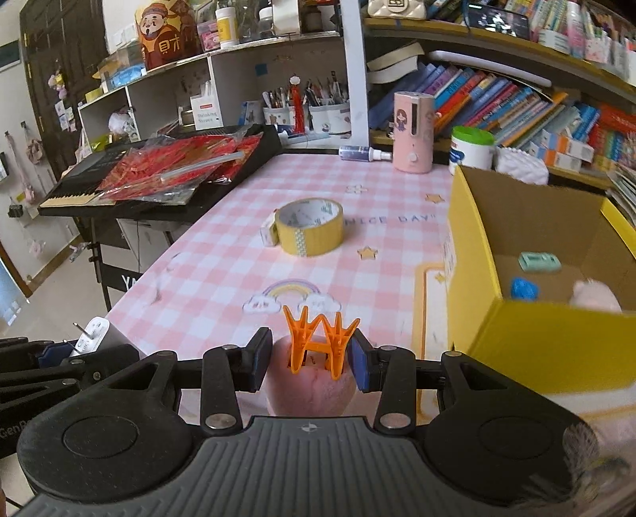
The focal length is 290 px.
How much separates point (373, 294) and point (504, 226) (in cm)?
19.9

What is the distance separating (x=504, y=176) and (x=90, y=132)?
4.942ft

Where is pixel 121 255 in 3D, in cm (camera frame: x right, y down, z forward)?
(-130.2, -6.1, 180.8)

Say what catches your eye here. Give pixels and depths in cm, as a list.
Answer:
- counter [223, 254]: 41.2 cm
- pale green block [538, 262]: 30.7 cm
- open yellow cardboard box [469, 247]: 22.7 cm
- pink cylindrical container [412, 131]: 51.5 cm
- small spray bottle [359, 153]: 63.0 cm
- black keyboard [85, 177]: 80.4 cm

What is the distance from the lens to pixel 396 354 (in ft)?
0.299

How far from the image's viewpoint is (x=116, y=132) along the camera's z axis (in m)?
1.014

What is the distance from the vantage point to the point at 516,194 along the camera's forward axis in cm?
29.0

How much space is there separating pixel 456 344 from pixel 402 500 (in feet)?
0.737

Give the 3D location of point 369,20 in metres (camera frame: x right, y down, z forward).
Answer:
(0.135, -0.524, 0.469)

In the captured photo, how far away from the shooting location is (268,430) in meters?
0.054

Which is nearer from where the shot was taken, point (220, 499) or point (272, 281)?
point (220, 499)

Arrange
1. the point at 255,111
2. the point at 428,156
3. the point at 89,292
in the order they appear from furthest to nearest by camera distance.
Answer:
1. the point at 89,292
2. the point at 255,111
3. the point at 428,156

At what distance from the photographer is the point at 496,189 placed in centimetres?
29.8

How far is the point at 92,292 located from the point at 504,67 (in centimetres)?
225.8

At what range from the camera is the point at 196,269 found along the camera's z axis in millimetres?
392

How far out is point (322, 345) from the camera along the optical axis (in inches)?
4.94

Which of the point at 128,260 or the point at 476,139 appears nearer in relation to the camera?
the point at 476,139

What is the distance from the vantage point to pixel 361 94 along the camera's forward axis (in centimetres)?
57.5
